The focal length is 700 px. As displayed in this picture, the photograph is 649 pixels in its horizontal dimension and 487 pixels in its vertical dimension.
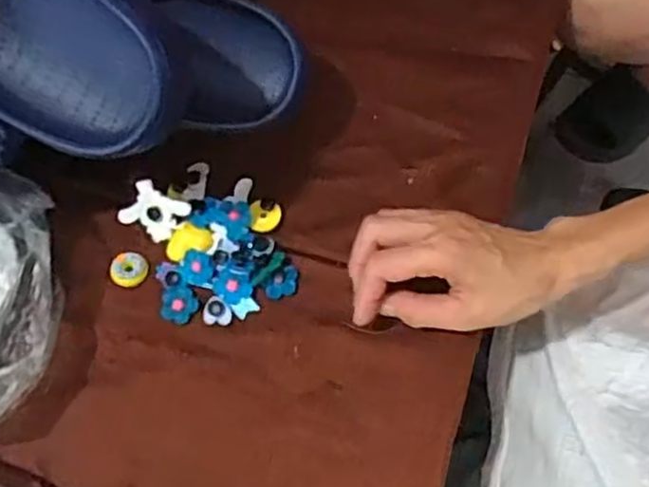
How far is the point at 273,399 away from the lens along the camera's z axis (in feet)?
1.522

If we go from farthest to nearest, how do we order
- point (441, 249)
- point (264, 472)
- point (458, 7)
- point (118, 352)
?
point (458, 7) → point (118, 352) → point (264, 472) → point (441, 249)

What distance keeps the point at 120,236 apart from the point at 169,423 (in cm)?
13.9

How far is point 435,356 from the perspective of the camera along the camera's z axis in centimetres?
45.7

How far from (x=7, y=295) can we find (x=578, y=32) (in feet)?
1.642

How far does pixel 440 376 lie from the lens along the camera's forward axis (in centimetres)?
45.3

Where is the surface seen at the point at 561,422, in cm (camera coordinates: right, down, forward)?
(18.2, 13.8, 52.0)

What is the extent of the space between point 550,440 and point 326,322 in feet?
0.670

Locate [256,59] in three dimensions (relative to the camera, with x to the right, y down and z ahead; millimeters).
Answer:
(-45, -126, 483)

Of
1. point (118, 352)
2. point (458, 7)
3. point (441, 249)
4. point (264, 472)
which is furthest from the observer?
point (458, 7)

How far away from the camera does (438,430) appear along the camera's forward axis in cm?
44.3

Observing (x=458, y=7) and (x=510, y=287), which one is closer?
(x=510, y=287)

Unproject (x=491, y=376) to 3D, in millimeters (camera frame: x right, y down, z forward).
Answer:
(143, 113, 581)

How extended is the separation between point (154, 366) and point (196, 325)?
3.9 centimetres

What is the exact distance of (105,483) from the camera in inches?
18.16

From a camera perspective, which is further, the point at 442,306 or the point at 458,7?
the point at 458,7

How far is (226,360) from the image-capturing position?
1.573 ft

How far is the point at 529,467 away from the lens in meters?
0.529

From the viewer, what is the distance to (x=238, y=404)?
1.536ft

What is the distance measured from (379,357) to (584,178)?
0.817m

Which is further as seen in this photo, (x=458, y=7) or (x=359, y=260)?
(x=458, y=7)

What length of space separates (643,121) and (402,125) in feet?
2.005

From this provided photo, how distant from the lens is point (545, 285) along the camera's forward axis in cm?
40.3
